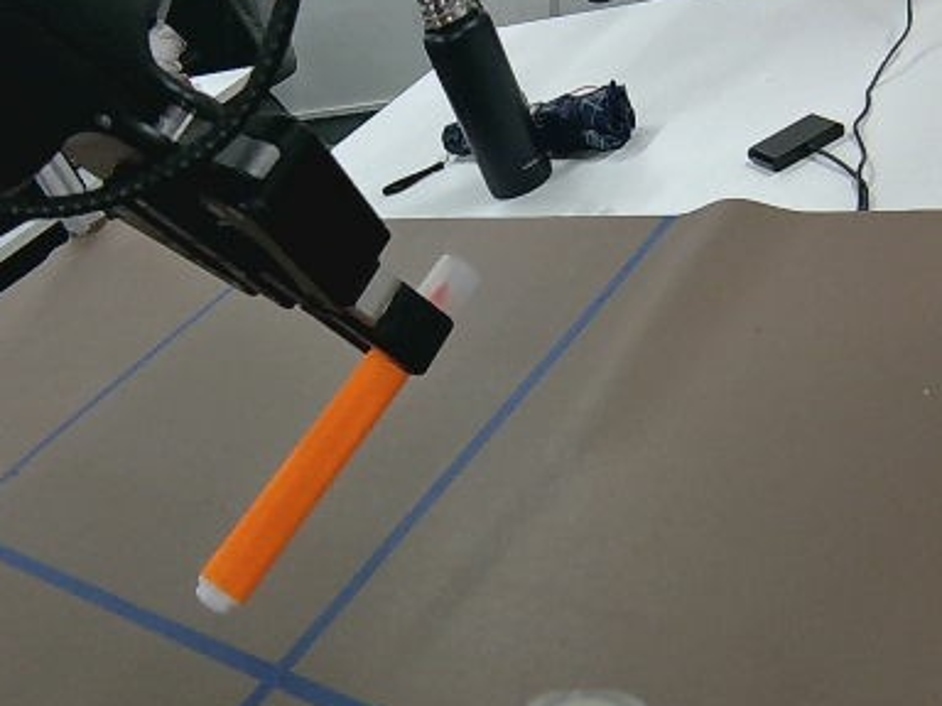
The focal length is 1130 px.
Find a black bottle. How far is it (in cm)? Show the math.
Pixel: (467, 52)
Opposite edges: (450, 97), (512, 69)
Size in the image = sqrt((512 - 450)^2 + (97 - 69)^2) = 68 px
Actual size: about 6.8 cm
Depth = focal length * actual size / size in the image = 1130 * 6.8 / 68 = 113.0 cm
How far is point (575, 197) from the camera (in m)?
1.110
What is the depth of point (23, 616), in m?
0.685
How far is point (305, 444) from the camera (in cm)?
34.5
